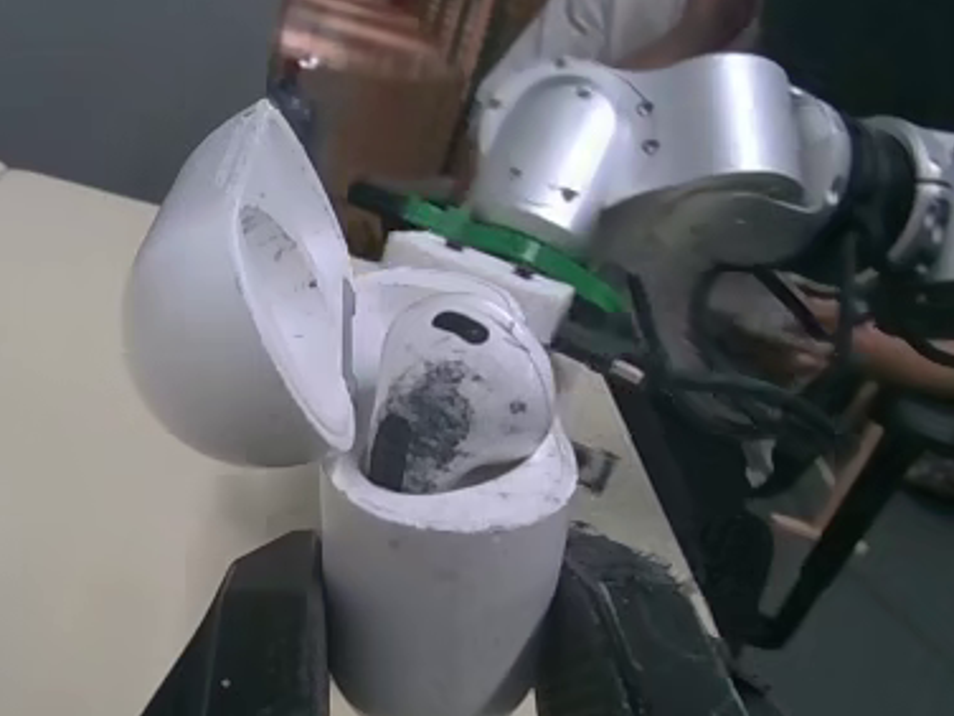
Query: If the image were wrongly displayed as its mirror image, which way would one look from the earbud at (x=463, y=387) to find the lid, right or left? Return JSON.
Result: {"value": "right"}
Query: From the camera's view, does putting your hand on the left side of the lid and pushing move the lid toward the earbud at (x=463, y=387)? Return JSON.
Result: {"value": "yes"}
